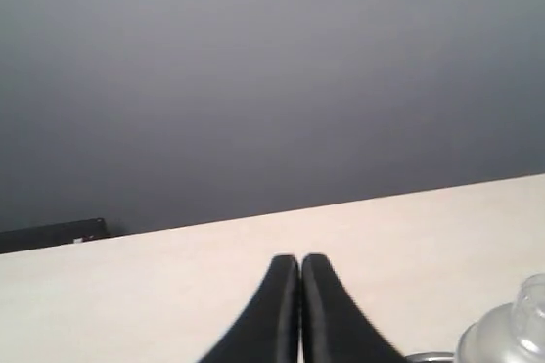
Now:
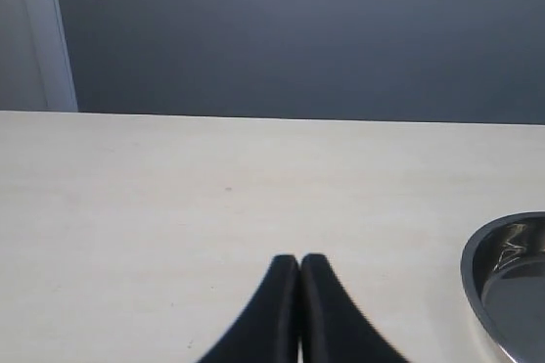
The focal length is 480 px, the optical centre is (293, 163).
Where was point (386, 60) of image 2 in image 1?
[278, 120]
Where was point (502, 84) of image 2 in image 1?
[396, 127]
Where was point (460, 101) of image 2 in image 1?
[358, 148]
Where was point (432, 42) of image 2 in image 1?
[322, 98]
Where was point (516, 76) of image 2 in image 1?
[408, 118]
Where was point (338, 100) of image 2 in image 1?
[235, 164]
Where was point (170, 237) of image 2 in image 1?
out of view
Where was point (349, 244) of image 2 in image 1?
out of view
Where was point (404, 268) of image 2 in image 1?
out of view
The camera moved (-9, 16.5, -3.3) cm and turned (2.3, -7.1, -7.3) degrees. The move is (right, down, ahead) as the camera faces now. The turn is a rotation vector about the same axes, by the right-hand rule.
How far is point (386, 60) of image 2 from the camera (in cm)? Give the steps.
In image 1: (278, 120)
Lens distortion: small
Corrected for the turn = (278, 120) rotated by (-2.3, 7.1, 7.3) degrees = (342, 141)
Disparity in y = 141 - 60 = 81 px
Pixels from centre = 141 - 163 = -22 px
Depth = (focal length · move down - pixels from centre · move ahead) / disparity = (480 · 16.5 - (-22) · (-3.3)) / 81 = (7920 - 72.6) / 81 = 7847.4 / 81 = 96.9 cm
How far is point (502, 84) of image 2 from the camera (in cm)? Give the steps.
In image 1: (396, 127)
Lens distortion: small
Corrected for the turn = (396, 127) rotated by (-2.3, 7.1, 7.3) degrees = (463, 163)
Disparity in y = 163 - 84 = 79 px
Pixels from centre = 163 - 163 = 0 px
Depth = (focal length · move down - pixels from centre · move ahead) / disparity = (480 · 16.5 - 0 · (-3.3)) / 79 = (7920 - 0) / 79 = 7920 / 79 = 100.3 cm
